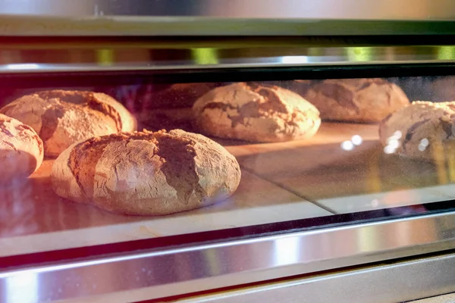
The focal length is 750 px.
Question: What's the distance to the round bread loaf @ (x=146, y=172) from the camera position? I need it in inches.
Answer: Depth: 36.9 inches.

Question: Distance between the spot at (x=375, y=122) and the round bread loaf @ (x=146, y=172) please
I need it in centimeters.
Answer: Approximately 42.0 centimeters.

